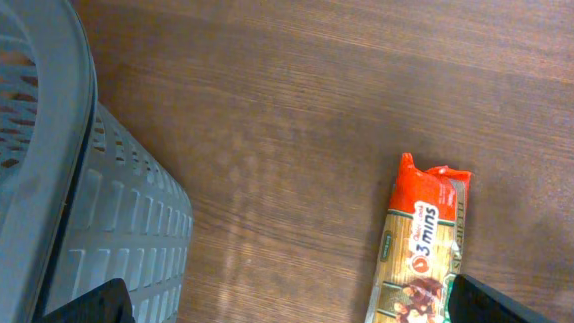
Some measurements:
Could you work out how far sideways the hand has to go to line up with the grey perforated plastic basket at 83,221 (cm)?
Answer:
9.6 cm left
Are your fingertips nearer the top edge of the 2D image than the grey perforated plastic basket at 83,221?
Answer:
no
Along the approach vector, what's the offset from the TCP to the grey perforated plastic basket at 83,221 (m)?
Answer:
0.055 m
